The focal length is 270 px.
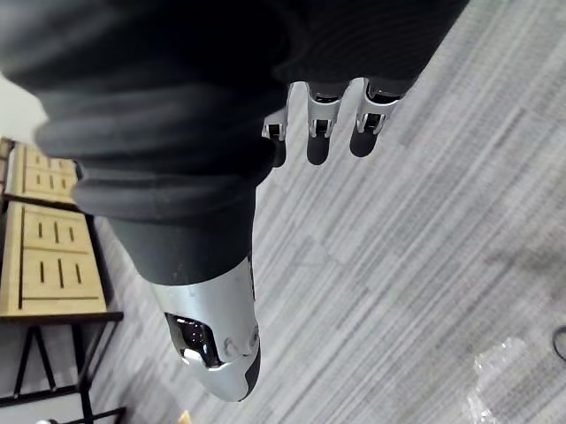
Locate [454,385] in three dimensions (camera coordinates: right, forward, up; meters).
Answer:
(0.350, 0.519, -0.321)

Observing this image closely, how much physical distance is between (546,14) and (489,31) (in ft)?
0.337

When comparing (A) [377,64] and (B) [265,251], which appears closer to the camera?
(A) [377,64]

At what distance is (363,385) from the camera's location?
2.066 feet

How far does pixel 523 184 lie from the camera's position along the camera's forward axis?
505mm

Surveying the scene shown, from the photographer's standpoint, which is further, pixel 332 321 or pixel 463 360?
pixel 332 321

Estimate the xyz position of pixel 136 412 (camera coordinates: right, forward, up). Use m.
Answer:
(-0.667, 1.282, -0.917)

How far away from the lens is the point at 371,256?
671 millimetres

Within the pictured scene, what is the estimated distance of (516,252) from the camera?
0.495 meters

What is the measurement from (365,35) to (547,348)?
2.101 feet

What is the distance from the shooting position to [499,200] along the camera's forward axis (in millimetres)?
526

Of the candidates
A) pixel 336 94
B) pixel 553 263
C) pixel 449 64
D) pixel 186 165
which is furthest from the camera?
pixel 449 64

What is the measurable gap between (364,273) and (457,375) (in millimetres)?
266

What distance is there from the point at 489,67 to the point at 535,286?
1.519ft

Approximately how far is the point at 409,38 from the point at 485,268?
611 millimetres

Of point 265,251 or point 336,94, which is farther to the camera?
point 265,251

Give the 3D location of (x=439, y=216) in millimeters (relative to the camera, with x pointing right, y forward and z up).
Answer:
(362, 588, 12)

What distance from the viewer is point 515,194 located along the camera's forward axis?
51.1 centimetres

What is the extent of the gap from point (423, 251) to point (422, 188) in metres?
0.145

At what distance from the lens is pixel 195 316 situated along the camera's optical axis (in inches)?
3.37

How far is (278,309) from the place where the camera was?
83.9 cm

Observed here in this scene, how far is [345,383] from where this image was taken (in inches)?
25.90

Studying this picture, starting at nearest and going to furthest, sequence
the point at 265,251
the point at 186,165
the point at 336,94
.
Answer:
the point at 186,165 < the point at 336,94 < the point at 265,251
